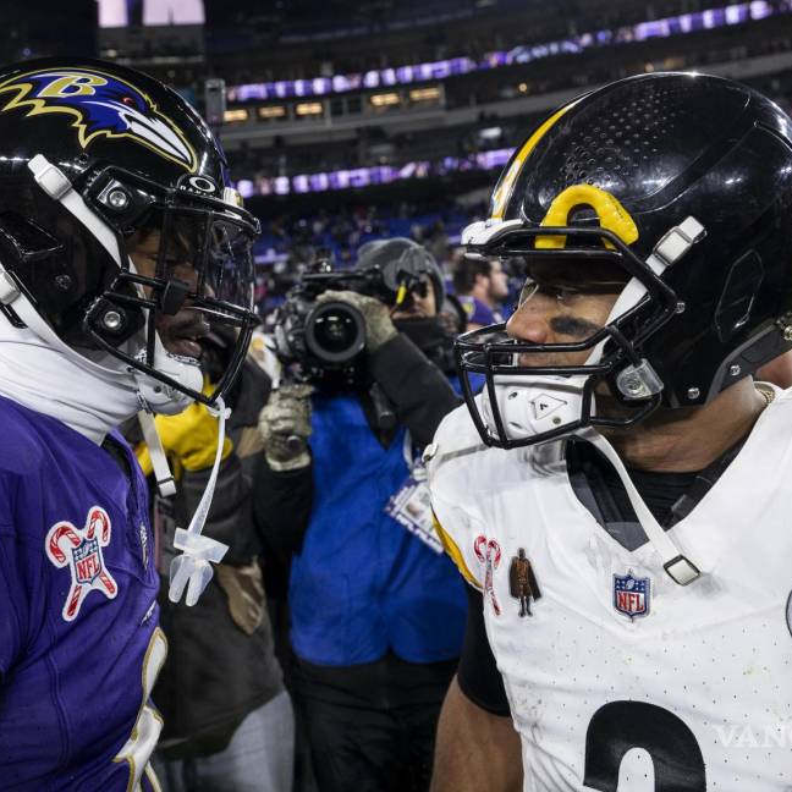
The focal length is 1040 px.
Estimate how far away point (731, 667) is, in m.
0.76
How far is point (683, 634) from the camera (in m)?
0.77
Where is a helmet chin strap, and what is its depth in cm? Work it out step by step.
Pixel: (570, 401)
Opposite edges: (665, 234), (667, 576)
Size in pixels = √((667 − 665)² + (576 − 234)²) = 342 px
Physical size ≈ 27.0 cm
Distance from the camera = focal length × physical size / size in pixels = 1040 × 27.0 / 342 = 82.1 cm
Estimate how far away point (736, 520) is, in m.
0.78
